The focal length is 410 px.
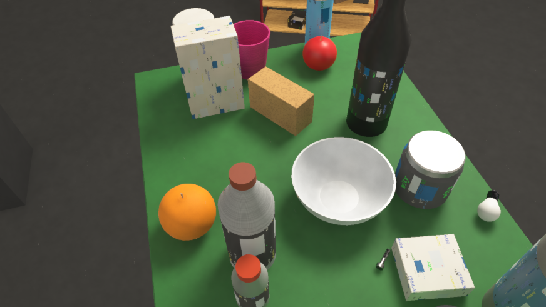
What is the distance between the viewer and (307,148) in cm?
65.4

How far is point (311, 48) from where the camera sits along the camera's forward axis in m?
0.822

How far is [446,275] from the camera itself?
1.797 ft

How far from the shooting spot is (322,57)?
0.819m

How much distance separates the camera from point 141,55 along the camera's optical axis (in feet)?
7.992

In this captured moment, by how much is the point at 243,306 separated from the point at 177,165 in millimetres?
281

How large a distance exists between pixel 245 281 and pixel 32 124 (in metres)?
2.023

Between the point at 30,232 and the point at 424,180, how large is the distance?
5.483ft

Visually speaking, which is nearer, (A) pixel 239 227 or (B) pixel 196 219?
(A) pixel 239 227

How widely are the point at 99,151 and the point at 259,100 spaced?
4.769 ft

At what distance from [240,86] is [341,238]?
0.327 metres

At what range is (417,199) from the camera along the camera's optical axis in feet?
2.057

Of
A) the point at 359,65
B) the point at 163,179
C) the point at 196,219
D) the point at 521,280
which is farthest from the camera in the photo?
the point at 163,179

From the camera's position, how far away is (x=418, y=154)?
595 mm

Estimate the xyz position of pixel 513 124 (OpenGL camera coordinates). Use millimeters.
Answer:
(1189, 145, -2032)

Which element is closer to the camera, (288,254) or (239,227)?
(239,227)

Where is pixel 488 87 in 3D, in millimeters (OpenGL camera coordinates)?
(1153, 356, -2205)

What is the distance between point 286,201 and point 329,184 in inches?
3.05

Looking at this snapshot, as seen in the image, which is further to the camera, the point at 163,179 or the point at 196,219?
the point at 163,179

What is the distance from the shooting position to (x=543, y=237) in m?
0.434

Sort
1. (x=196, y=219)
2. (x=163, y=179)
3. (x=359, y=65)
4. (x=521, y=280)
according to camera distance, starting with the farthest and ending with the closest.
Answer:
(x=163, y=179) → (x=359, y=65) → (x=196, y=219) → (x=521, y=280)

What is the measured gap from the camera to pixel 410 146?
60.5cm

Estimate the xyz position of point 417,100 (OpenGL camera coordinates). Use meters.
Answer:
(0.283, 0.103, -0.803)
